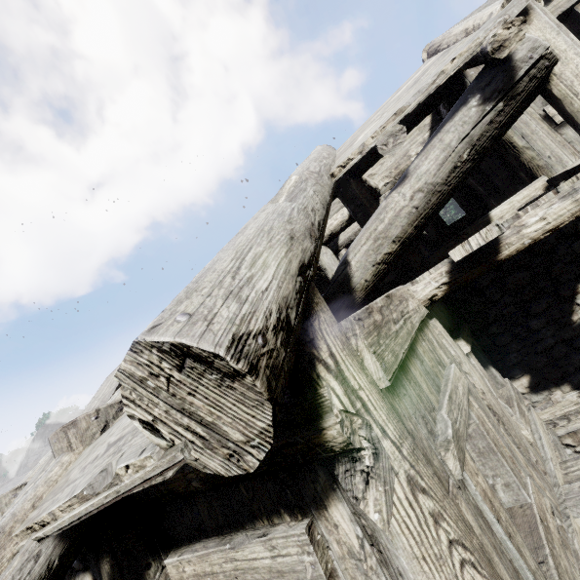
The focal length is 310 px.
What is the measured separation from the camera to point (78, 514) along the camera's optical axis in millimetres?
1435

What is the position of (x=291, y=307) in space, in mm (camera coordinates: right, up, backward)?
(9, -70, -1265)

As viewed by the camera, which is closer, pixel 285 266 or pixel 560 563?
pixel 285 266

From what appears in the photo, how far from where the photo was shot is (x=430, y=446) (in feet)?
5.78

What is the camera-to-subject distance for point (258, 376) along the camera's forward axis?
0.90m

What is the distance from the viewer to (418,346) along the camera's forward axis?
2.75 m

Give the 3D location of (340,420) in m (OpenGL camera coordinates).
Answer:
(0.23, -0.59, -1.42)

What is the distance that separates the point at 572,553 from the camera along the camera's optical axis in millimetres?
2585

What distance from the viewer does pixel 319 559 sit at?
5.14ft

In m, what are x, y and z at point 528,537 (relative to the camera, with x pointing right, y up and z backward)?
(1.75, -1.81, -2.25)

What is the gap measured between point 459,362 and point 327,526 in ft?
8.15

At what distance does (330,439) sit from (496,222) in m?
2.48

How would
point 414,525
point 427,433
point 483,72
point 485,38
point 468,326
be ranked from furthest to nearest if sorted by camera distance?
1. point 468,326
2. point 483,72
3. point 485,38
4. point 427,433
5. point 414,525

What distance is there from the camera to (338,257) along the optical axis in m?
11.1

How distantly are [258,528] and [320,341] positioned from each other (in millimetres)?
1252

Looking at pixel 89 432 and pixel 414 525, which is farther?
pixel 89 432

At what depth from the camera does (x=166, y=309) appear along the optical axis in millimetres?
1083

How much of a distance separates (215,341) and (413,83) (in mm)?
4773

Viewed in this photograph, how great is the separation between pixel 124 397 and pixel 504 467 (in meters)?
3.00

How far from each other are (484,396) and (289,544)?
2.69 m

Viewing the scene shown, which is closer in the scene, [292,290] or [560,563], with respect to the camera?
[292,290]

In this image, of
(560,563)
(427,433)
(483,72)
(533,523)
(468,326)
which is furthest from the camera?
(468,326)

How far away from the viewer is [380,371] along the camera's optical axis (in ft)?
5.47
